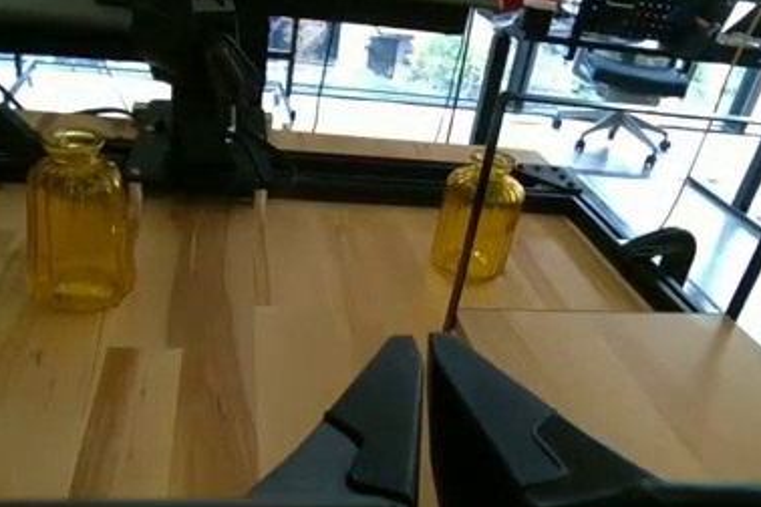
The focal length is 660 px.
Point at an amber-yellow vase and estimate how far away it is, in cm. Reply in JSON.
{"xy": [77, 200], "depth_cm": 39.1}
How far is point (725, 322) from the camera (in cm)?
43.3
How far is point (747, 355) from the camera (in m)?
0.40
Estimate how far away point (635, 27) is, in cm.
233.2
